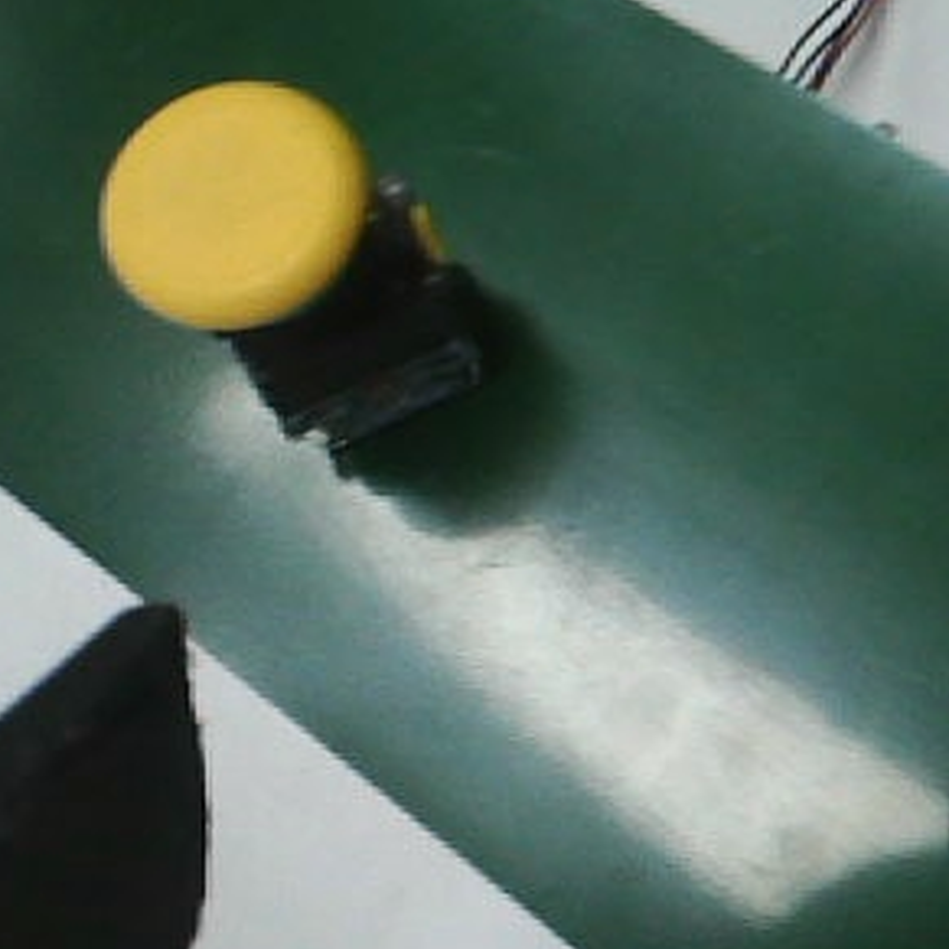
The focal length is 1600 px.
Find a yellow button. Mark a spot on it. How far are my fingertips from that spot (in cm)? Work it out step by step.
Where the fingertips would meet: pixel (670, 709), depth ≈ 11.7 cm
Yellow button: pixel (236, 194), depth ≈ 20.4 cm
Forward = object depth - fingertip depth = 20.4 - 11.7 = 8.7 cm
Right of the fingertips ≈ -5.3 cm
Down from the fingertips ≈ -4.1 cm
Distance = sqrt(forward^2 + right^2 + down^2) = sqrt(8.7^2 + (-5.3)^2 + (-4.1)^2) = 11.0 cm
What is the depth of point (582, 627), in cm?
26.9
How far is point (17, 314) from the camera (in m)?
0.302
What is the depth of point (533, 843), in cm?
25.8
